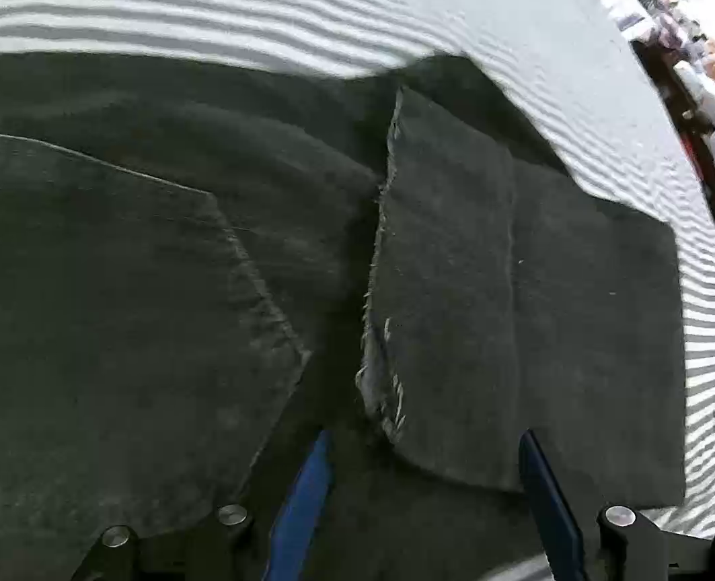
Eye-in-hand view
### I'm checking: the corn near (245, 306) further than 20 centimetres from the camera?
No corn visible.

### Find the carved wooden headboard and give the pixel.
Not found.

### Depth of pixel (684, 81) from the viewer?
114.2 centimetres.

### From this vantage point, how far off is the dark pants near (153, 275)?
12.1 centimetres.

